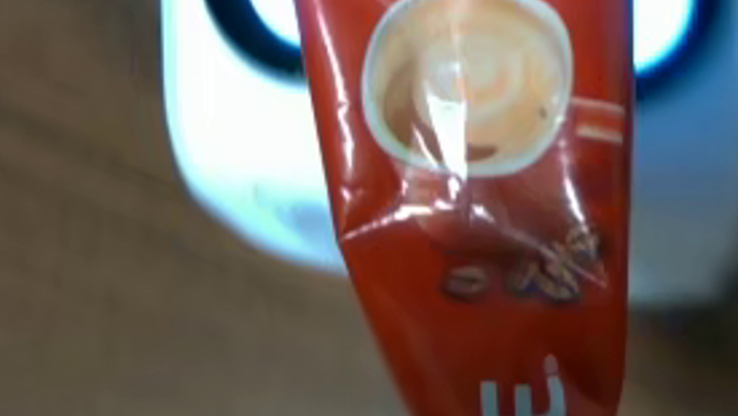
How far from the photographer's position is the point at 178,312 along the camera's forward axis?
20.0 centimetres

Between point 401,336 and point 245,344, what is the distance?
12.7cm

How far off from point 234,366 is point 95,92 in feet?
0.230

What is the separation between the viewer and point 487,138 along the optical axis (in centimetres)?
7.0

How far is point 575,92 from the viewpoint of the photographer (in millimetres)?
68

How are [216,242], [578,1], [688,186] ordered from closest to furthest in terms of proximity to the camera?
[578,1]
[688,186]
[216,242]

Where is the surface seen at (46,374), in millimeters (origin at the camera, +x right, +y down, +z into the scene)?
(-71, 38, 206)

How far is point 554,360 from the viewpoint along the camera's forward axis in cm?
7.0

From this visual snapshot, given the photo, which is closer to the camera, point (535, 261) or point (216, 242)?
point (535, 261)

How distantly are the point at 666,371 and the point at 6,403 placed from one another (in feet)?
0.482

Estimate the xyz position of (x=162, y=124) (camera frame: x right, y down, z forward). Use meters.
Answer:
(-0.045, -0.018, 0.207)

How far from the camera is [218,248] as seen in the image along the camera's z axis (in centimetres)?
19.9

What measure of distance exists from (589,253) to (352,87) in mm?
23

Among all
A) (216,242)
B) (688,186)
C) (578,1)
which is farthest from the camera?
(216,242)

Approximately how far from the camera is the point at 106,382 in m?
0.202

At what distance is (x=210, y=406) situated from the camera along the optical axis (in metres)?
0.195

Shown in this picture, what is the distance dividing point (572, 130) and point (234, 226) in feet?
0.454

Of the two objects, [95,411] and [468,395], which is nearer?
[468,395]

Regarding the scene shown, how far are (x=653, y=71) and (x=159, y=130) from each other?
0.124m

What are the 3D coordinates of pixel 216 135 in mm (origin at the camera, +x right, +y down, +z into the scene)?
(-22, -10, 137)

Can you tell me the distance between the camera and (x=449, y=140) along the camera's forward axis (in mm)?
70

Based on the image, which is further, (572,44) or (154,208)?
(154,208)

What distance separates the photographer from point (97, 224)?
207mm
